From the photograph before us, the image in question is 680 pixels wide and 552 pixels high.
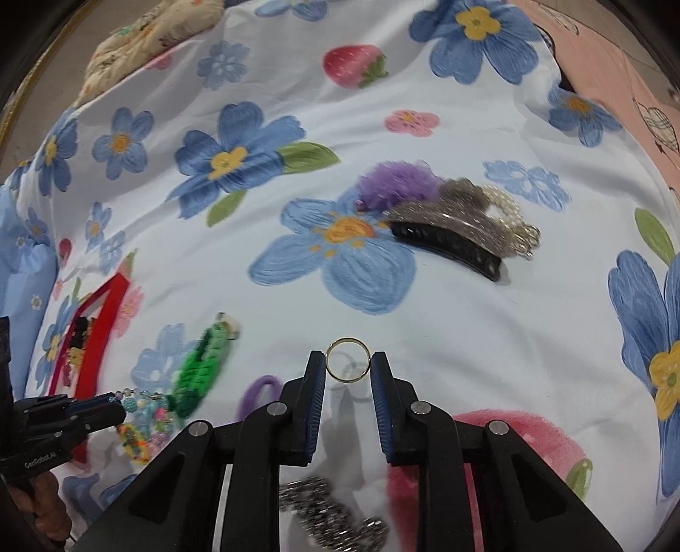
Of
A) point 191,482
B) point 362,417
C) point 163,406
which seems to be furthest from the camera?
point 163,406

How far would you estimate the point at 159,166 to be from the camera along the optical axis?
15.35 inches

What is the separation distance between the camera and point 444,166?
0.258 meters

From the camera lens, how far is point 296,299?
184 millimetres

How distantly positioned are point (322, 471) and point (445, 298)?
121mm

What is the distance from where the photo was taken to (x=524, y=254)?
0.529ft

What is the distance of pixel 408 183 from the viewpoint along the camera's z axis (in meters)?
0.197

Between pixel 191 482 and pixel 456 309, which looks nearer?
pixel 191 482

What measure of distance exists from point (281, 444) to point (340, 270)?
5.37 inches

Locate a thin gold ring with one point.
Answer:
(347, 360)

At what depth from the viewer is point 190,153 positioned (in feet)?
1.288

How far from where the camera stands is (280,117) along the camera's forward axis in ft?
1.249

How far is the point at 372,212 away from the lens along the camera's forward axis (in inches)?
8.84

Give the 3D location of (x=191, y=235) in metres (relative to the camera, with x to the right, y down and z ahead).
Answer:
(-0.196, -0.072, 0.289)

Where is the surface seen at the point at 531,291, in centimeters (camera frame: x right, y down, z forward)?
(12.0, 0.0, 13.9)

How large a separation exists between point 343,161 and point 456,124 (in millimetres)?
185

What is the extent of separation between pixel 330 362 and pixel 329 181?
0.692 feet

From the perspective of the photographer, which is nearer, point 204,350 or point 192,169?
point 204,350
